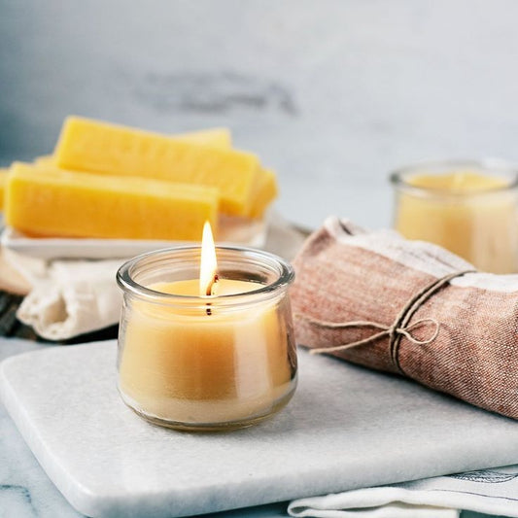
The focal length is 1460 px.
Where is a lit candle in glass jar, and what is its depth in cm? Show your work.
Position in the image: (207, 336)
Edge pixels: (205, 231), (209, 428)
Apparent span = sqrt((209 - 205)^2 + (428 - 231)^2) = 197 px
True span ≈ 8.1 cm
Distance from the camera = focal length * true span / apparent span = 1460 * 8.1 / 197 = 60.0 cm
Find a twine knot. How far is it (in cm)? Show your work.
Position in the image: (395, 327)
Edge pixels: (311, 352), (472, 270)
Apparent span = sqrt((472 - 311)^2 + (352 - 270)^2) = 181 px
True span ≈ 8.0 cm
Distance from the camera = focal length * true span / apparent span = 1460 * 8.0 / 181 = 64.5 cm
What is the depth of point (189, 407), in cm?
59.8
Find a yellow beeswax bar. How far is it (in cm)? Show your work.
Position in the image: (106, 205)
Edge pixels: (7, 197), (215, 213)
Apparent span = sqrt((215 - 7)^2 + (213 - 197)^2) = 209 px
True span ≈ 12.0 cm
Distance from the camera = focal length * true span / apparent span = 1460 * 12.0 / 209 = 83.8 cm
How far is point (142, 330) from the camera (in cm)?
60.4
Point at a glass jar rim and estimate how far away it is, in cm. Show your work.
Position in the image: (224, 299)
Edge pixels: (117, 278), (293, 274)
Apparent span = sqrt((293 - 117)^2 + (278 - 274)^2) = 176 px
True span ≈ 7.4 cm
Distance from the camera = focal length * true span / apparent span = 1460 * 7.4 / 176 = 61.4 cm
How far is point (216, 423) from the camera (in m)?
0.601
